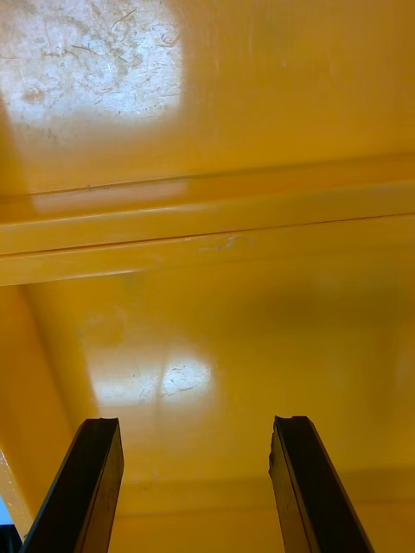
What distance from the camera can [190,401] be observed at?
275 mm

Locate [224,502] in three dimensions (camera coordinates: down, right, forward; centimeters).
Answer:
(22.1, 2.4, 31.7)

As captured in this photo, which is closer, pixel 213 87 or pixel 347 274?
pixel 213 87

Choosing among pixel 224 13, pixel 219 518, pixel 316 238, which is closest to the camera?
pixel 316 238

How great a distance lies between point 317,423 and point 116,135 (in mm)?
268

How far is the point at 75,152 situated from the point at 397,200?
0.585 ft

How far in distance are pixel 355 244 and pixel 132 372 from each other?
0.190 meters

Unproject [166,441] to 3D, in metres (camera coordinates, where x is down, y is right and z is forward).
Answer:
(0.150, -0.028, 0.292)

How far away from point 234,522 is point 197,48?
38.0 centimetres

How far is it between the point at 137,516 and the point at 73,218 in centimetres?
31.5

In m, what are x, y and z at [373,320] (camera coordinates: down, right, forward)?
(0.038, 0.126, 0.243)

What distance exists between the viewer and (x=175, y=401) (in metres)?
0.275

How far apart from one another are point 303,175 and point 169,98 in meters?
0.088

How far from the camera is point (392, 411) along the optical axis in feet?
0.898

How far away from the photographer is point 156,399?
0.903ft

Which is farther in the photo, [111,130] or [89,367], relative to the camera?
[89,367]

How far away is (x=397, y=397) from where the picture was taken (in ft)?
0.879

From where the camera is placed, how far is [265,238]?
15.8cm

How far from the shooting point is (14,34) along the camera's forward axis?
0.186 meters

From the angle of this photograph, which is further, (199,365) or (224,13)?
(199,365)

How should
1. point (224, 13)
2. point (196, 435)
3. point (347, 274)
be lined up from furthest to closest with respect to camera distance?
point (196, 435)
point (347, 274)
point (224, 13)

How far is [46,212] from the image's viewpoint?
0.173 metres

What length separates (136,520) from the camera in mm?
325
